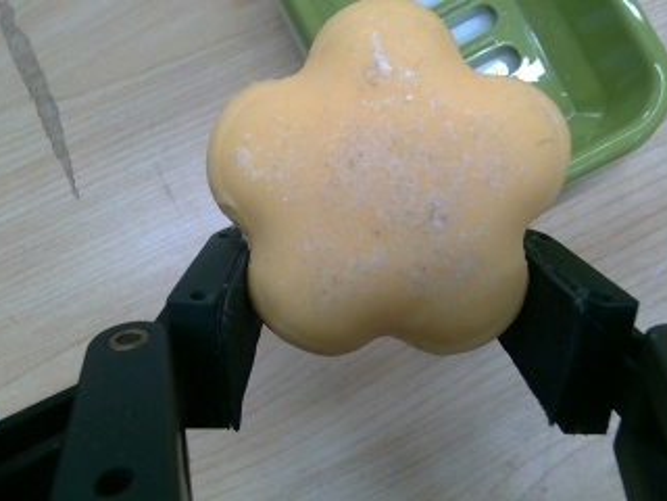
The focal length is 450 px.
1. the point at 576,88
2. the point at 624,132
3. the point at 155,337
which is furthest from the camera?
the point at 576,88

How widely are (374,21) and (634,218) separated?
5.50 inches

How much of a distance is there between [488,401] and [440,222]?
0.386 ft

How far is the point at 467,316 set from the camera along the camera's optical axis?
8.0cm

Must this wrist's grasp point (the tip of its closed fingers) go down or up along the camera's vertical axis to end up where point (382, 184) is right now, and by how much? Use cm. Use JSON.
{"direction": "up", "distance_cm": 1.7}

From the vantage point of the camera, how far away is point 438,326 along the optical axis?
0.081 metres

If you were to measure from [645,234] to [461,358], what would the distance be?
8.1 centimetres

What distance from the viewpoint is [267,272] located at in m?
0.080

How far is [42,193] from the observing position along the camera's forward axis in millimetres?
181

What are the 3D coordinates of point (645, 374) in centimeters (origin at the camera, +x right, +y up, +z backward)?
(4.6, -1.8, -6.7)

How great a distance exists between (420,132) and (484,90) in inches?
0.55

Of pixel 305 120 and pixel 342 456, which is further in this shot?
pixel 342 456

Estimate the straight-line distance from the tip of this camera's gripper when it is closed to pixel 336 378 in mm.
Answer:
73

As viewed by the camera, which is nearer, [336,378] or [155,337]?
[155,337]

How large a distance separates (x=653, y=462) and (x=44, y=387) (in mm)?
199

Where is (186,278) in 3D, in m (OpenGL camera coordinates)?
(-0.026, -0.005, -0.079)

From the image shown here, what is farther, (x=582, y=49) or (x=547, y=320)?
(x=582, y=49)

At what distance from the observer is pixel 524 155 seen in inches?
2.97

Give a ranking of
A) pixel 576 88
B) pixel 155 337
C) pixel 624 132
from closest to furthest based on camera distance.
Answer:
pixel 155 337 → pixel 624 132 → pixel 576 88

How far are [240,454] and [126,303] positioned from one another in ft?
0.242

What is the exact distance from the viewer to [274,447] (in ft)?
0.567

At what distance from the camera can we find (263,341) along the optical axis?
0.570 feet

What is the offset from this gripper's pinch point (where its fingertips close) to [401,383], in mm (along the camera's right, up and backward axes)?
(16, -43, -58)

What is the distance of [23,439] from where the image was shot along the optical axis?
0.208 ft

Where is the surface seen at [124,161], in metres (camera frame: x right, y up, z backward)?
(-0.084, 0.035, -0.179)

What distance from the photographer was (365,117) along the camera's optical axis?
76 mm

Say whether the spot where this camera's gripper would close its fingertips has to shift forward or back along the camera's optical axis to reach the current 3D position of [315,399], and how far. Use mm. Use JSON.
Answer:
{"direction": "forward", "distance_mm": 60}
